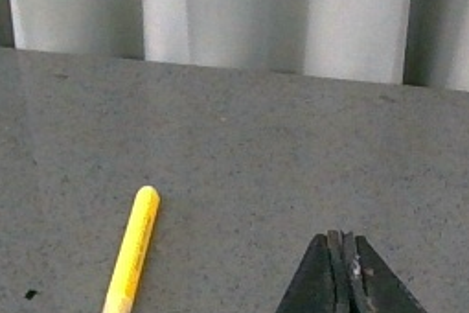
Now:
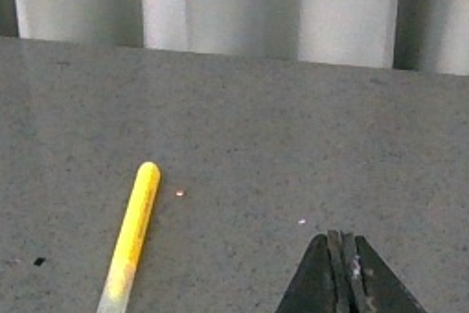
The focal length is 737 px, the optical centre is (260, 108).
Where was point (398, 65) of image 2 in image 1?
[408, 81]
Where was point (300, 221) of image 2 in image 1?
hidden
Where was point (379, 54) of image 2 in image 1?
[389, 69]
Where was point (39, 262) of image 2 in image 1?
[30, 295]
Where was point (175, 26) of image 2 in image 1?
[177, 38]
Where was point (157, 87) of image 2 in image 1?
[157, 102]
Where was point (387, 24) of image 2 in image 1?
[397, 39]
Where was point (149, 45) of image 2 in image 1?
[150, 57]
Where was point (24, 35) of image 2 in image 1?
[20, 46]
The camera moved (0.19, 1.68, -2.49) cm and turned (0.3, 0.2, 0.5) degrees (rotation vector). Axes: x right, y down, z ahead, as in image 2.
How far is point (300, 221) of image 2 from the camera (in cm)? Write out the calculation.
In image 1: hidden, so can't triangulate
Depth ≈ 48.4 cm
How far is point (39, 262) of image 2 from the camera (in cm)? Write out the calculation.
In image 1: (30, 295)
Lens distortion: small
Corrected for the turn = (30, 295) rotated by (-0.3, -0.2, -0.5) degrees = (29, 301)
Disparity in y = 301 − 262 = 39 px
Pixels from centre = 301 − 108 = 193 px
Depth = (focal length × move down − pixels from centre × move ahead) ÷ disparity = (737 × 1.68 − 193 × (-2.49)) ÷ 39 = (1238.16 − (-480.57)) ÷ 39 = 1718.73 ÷ 39 = 44.1 cm
